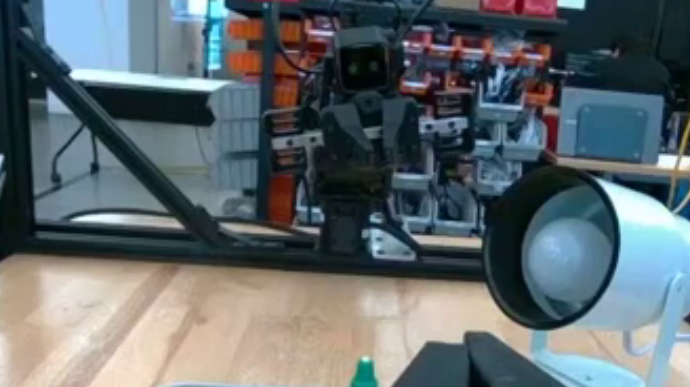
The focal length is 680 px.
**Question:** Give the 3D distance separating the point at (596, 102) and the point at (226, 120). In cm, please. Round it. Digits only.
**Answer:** 137

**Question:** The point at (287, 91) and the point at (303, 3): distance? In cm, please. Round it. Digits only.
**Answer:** 33

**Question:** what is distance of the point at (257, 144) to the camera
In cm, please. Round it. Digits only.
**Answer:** 265

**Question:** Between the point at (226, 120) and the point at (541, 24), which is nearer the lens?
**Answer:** point at (541, 24)

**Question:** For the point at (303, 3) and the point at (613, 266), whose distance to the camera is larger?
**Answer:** point at (303, 3)

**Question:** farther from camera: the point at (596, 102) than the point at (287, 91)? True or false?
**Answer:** False.

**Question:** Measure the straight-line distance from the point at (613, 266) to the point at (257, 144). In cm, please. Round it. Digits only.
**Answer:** 229

